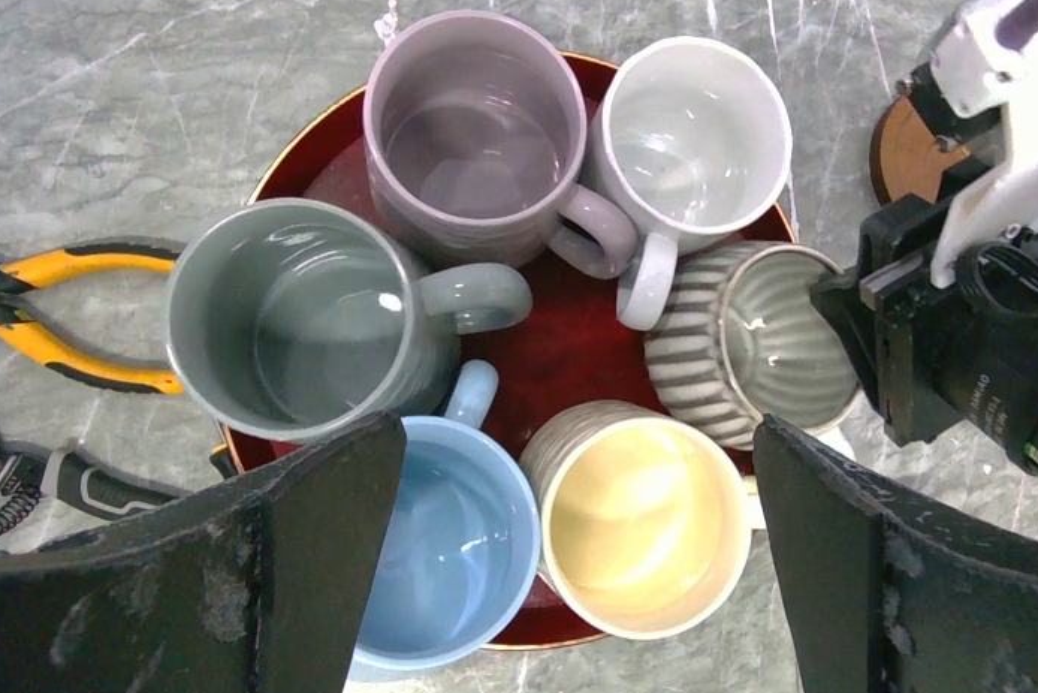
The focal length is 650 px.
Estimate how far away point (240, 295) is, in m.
0.26
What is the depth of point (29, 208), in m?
0.30
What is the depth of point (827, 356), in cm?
29.0
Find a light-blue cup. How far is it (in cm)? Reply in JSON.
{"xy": [449, 547], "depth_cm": 31.5}
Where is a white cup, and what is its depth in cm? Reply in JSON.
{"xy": [694, 127], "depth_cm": 32.7}
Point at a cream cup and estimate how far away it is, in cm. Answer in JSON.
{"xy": [642, 524], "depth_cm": 33.7}
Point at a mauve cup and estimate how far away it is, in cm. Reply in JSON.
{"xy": [468, 127], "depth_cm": 33.6}
